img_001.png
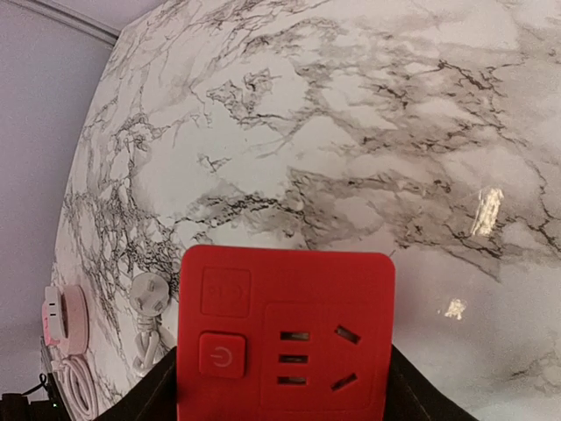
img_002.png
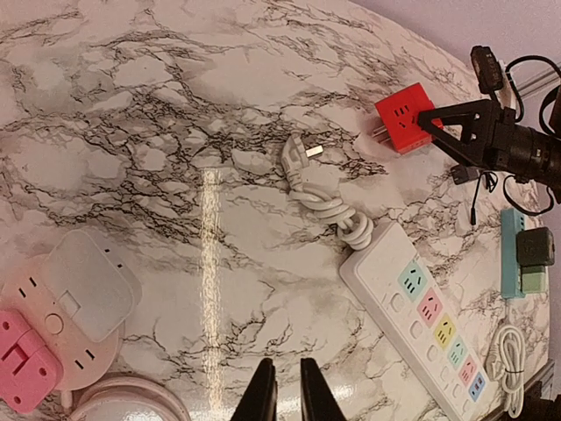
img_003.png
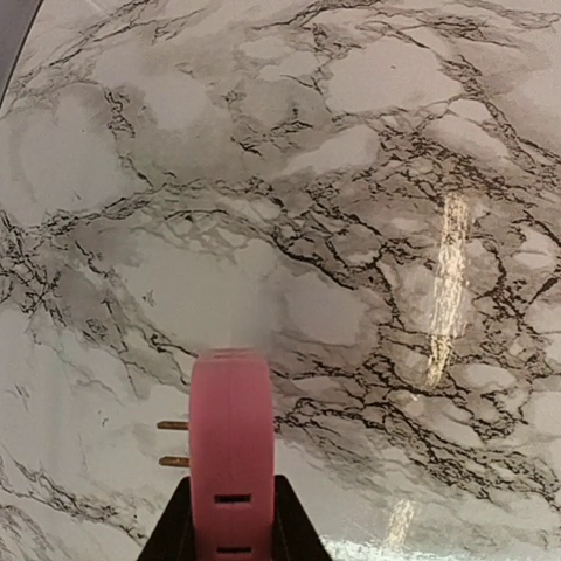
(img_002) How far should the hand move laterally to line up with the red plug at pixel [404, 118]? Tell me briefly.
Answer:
Probably 133mm right.
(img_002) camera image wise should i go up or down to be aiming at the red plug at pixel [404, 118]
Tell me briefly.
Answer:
Needs to go up.
